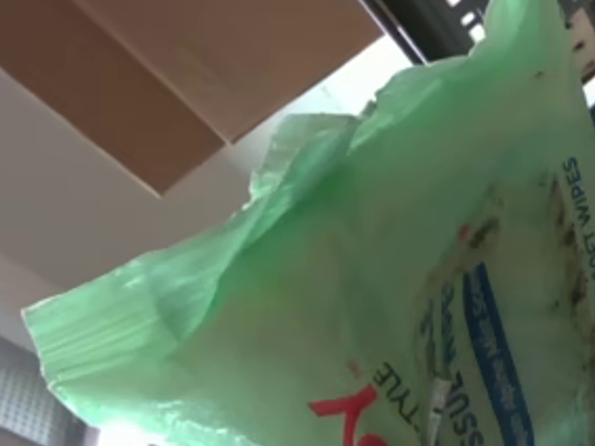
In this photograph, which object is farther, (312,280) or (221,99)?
(221,99)

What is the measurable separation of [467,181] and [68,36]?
0.855 m

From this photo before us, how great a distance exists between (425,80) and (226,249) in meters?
0.033

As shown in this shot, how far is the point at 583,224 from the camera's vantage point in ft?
0.325

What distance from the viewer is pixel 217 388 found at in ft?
0.235

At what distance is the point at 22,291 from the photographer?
2.447 metres

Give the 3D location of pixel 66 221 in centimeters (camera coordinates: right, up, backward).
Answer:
(-76.2, 0.2, -242.7)

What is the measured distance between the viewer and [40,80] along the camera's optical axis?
881 millimetres

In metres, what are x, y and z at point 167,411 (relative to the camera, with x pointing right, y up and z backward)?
(-0.013, -0.020, -0.074)

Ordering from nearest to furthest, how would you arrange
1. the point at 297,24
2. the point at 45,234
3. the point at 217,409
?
1. the point at 217,409
2. the point at 297,24
3. the point at 45,234

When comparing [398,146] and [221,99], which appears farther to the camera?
[221,99]

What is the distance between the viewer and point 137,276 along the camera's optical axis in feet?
0.253

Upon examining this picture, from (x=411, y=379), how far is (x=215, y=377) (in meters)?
0.022

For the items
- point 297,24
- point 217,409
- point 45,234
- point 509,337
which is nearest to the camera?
point 217,409

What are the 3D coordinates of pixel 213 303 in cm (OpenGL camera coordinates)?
(-0.8, -0.8, -7.3)

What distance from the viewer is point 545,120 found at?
9.3 centimetres

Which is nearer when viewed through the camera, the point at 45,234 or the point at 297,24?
the point at 297,24

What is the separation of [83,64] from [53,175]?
5.028 feet

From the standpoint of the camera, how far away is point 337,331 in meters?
0.074

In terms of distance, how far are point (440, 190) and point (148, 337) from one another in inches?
1.49

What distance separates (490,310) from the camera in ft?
0.298

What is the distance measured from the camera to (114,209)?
7.946 ft

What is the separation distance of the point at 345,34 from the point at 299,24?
0.202 ft
